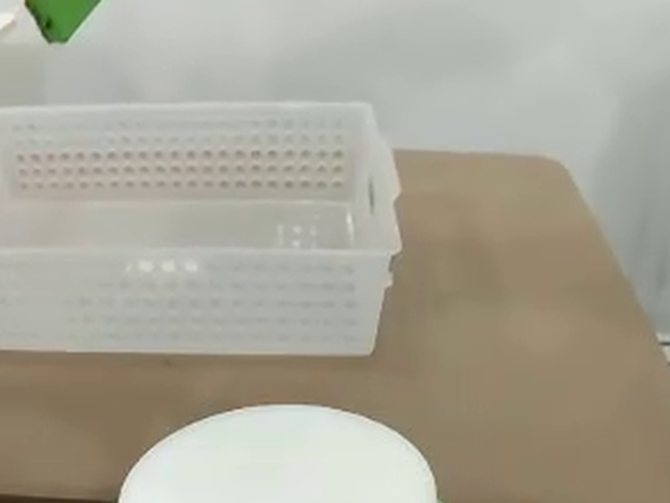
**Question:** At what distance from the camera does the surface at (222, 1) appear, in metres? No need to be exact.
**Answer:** I'd say 1.4m.

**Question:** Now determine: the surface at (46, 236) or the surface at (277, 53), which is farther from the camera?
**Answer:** The surface at (277, 53).

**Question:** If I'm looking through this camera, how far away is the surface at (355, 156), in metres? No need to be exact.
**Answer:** It's about 0.6m away.

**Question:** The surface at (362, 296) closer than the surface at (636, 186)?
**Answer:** yes

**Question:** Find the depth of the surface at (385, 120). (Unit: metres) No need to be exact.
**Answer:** Maybe 1.5m.

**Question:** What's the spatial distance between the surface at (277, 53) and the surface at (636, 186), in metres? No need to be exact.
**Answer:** That's roughly 0.7m.

